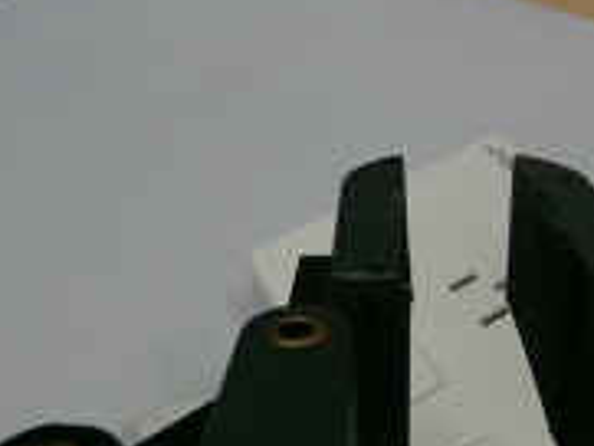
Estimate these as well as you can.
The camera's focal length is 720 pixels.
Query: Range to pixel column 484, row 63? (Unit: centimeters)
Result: Roughly 27.8 centimeters.
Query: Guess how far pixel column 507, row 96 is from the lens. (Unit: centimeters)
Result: I'd estimate 26.1 centimeters.
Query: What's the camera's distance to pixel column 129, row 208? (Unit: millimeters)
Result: Maybe 254 millimeters.
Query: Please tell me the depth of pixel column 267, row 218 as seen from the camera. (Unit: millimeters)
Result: I'd say 238 millimeters.
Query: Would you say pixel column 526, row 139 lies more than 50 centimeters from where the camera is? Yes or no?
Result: no
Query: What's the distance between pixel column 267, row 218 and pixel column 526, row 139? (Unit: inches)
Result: Best guess: 3.7 inches.
